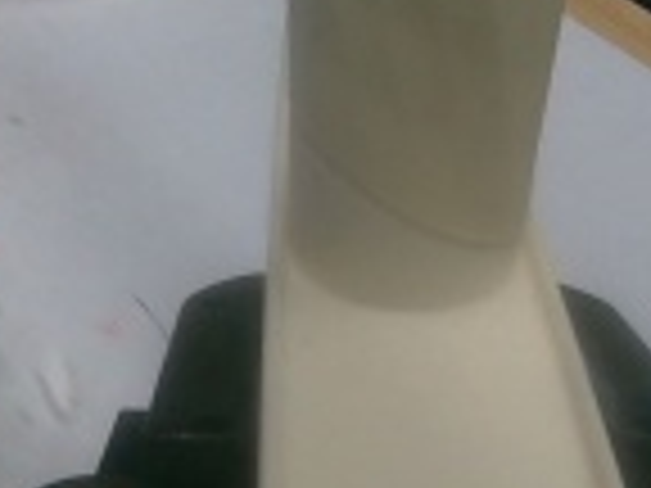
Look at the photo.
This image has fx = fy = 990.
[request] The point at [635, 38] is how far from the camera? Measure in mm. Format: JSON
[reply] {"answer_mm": 506}
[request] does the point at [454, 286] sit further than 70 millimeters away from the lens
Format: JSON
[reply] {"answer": true}
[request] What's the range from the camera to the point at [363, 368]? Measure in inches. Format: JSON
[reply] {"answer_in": 3.4}
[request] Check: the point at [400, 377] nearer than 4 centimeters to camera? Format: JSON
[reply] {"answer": false}
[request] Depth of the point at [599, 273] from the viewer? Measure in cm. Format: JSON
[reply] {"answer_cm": 32.8}
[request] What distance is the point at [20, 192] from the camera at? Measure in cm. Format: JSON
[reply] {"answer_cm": 29.3}
